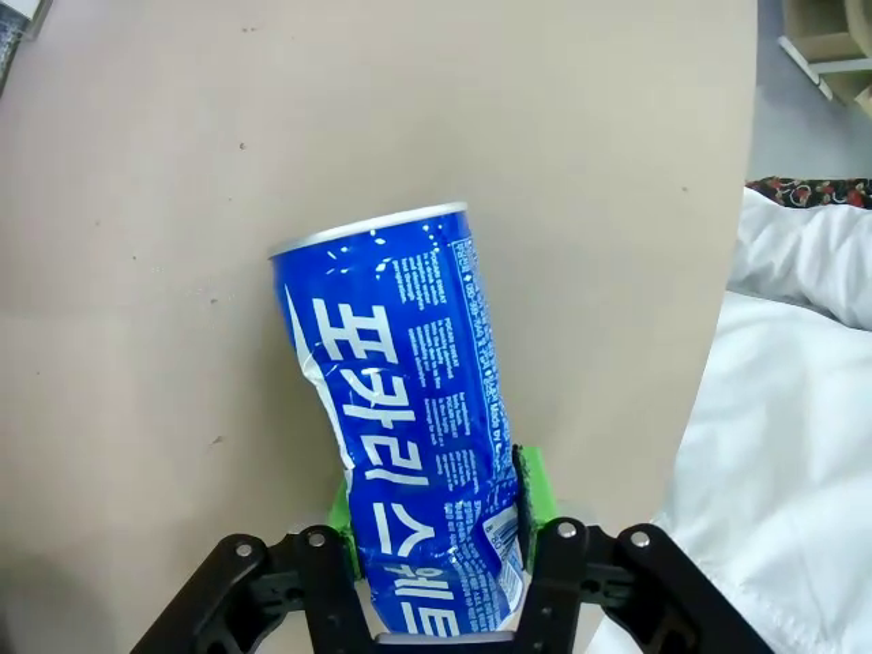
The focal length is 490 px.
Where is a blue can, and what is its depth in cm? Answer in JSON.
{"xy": [383, 303], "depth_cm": 9.5}
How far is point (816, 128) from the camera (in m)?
1.420
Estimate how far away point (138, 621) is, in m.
0.142
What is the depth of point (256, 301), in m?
0.139
